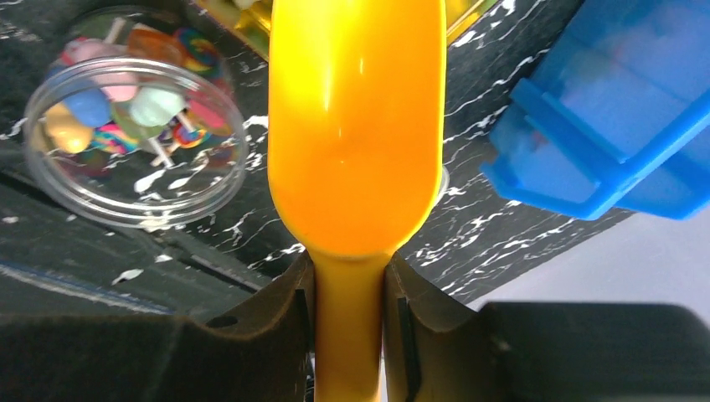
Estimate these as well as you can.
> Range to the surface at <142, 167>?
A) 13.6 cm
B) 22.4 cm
B) 22.4 cm
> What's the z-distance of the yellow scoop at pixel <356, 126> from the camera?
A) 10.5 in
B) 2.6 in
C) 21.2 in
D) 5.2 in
D) 5.2 in
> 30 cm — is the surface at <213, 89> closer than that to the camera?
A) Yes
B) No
A) Yes
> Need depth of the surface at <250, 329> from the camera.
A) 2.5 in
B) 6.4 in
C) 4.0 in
A) 2.5 in
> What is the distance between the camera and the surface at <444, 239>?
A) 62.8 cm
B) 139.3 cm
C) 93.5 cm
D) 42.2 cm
D) 42.2 cm
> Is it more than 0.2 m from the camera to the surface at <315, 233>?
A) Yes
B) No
B) No
